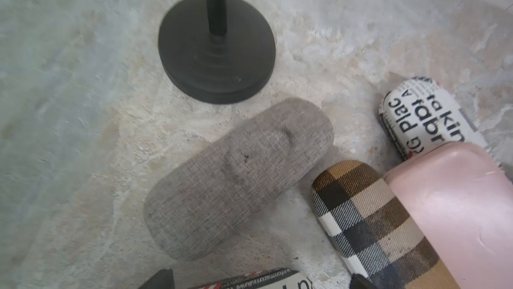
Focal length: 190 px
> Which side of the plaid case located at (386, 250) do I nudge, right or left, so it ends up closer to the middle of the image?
Right.
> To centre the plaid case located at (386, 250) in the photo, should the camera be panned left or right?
Right.
